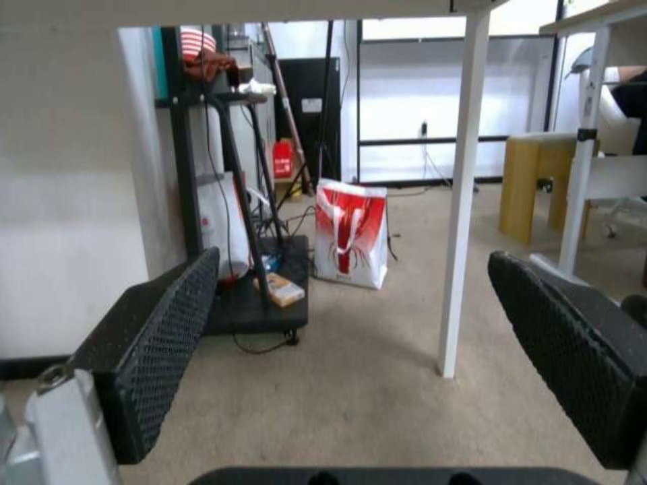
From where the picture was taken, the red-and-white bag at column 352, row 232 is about 1.31 metres away.
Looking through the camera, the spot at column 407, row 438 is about 0.74 metres away.
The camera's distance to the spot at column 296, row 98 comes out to 2.75 metres.
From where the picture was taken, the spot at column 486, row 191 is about 2.80 metres away.
